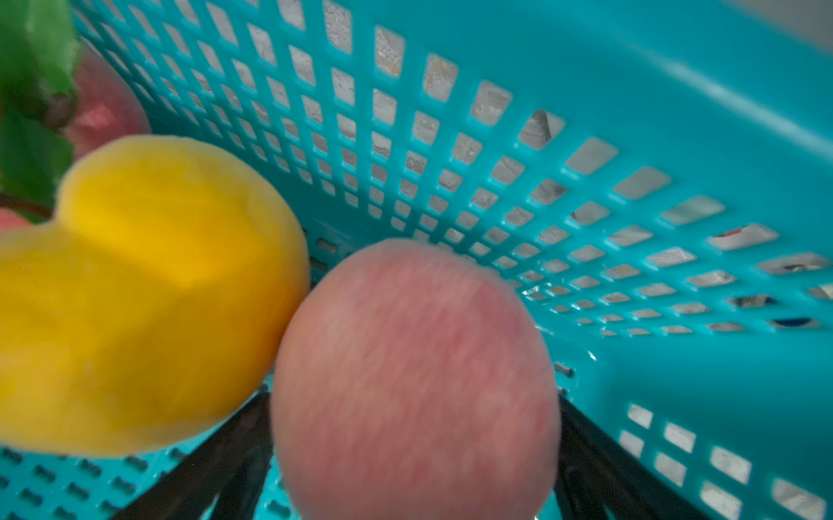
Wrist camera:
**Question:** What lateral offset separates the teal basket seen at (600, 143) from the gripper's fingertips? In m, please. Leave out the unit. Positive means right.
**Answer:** 0.035

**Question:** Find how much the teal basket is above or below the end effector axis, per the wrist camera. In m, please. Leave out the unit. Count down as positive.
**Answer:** -0.080

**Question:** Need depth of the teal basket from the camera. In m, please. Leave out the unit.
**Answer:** 0.054

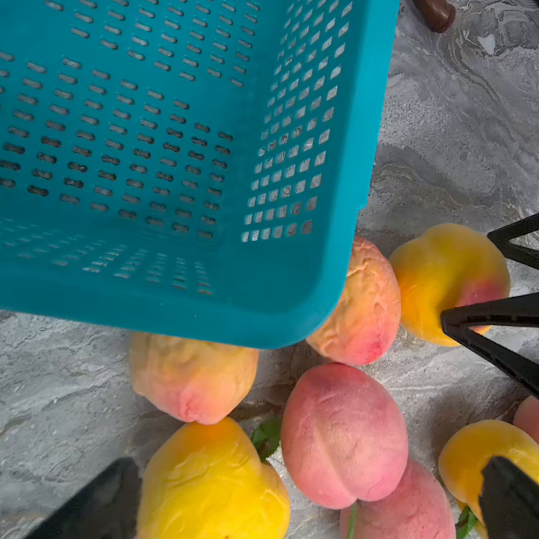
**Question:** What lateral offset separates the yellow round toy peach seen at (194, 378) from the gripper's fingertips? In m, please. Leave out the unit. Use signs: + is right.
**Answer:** -0.054

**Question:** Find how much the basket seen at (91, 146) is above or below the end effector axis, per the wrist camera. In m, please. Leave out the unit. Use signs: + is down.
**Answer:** -0.056

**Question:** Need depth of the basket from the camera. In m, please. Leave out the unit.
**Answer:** 0.208

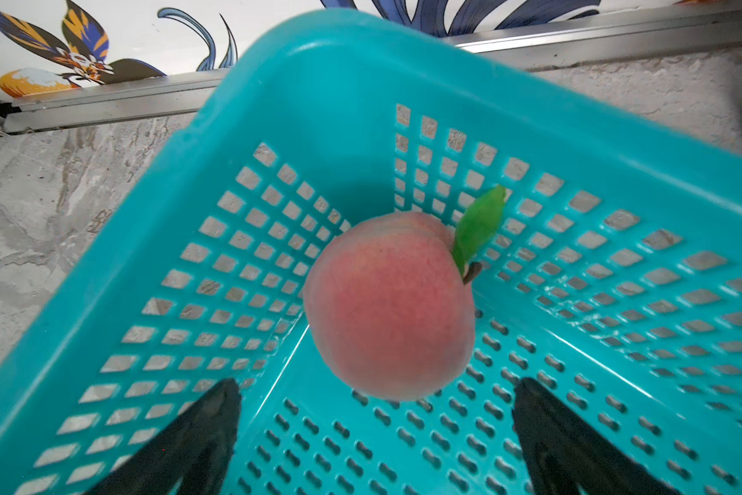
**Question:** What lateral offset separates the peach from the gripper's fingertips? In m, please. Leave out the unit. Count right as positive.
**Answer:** 0.004

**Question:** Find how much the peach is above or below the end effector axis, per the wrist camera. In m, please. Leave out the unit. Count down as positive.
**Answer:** -0.023

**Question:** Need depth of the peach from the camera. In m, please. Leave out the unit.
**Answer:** 0.099

